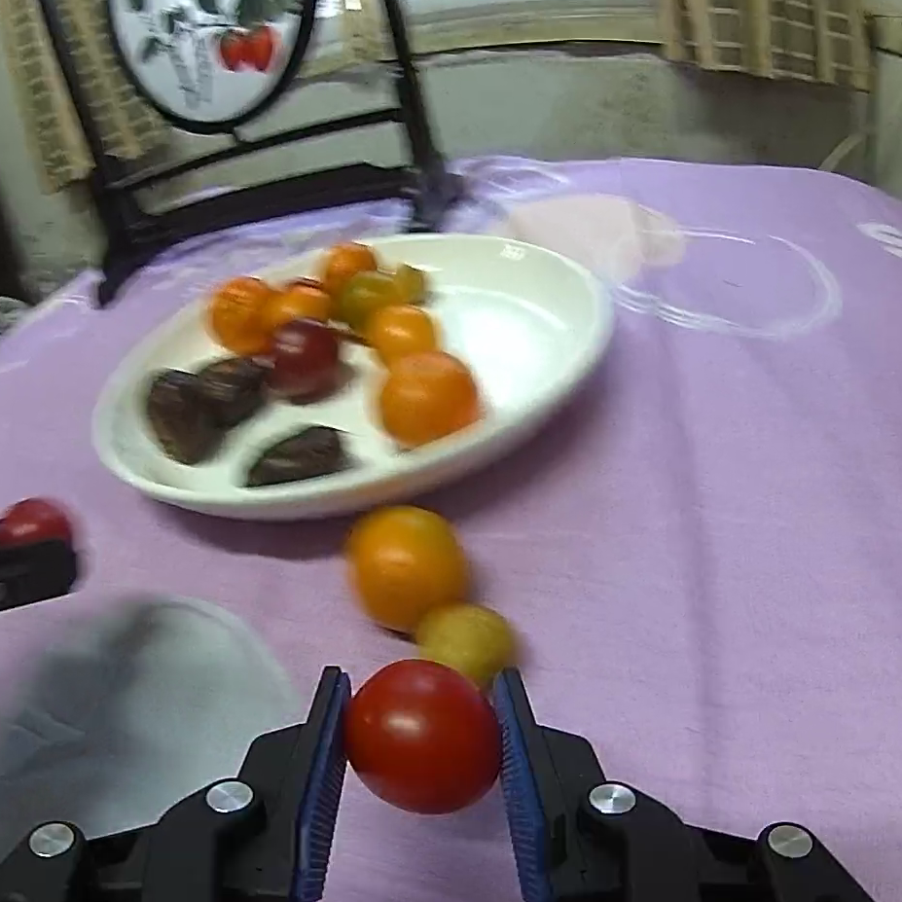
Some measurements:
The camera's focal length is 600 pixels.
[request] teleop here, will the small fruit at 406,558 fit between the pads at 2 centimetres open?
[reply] Nope
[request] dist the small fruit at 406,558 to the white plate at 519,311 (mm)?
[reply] 188 millimetres
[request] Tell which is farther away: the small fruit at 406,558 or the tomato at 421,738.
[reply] The small fruit
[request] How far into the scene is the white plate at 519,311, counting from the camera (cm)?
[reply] 30.3 centimetres
